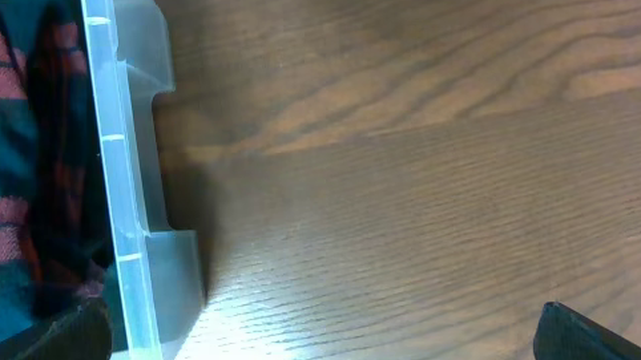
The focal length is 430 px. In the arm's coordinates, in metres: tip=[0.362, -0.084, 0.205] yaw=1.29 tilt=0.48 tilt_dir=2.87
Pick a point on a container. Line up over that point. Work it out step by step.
Container: at (161, 294)
Where the gripper would land: (325, 242)
Gap right in the picture ≈ -0.077 m
Gap up in the picture ≈ -0.014 m
Picture right, in the arm's axes = (cos(yaw), sin(yaw)) = (cos(1.29), sin(1.29)) = (0.277, 0.961)
Picture up, in the arm's axes = (-sin(yaw), cos(yaw)) = (-0.961, 0.277)
Move = gap right × picture right + gap up × picture up = -0.077 × (0.277, 0.961) + (-0.014) × (-0.961, 0.277) = (-0.008, -0.078) m
Target = tip + move = (0.362, -0.084) + (-0.008, -0.078) = (0.354, -0.162) m
Distance to move = √((-0.008)² + (-0.078)²) = 0.078 m
Lined up before moving (within 0.02 m)? 0.078 ≥ 0.02, so no
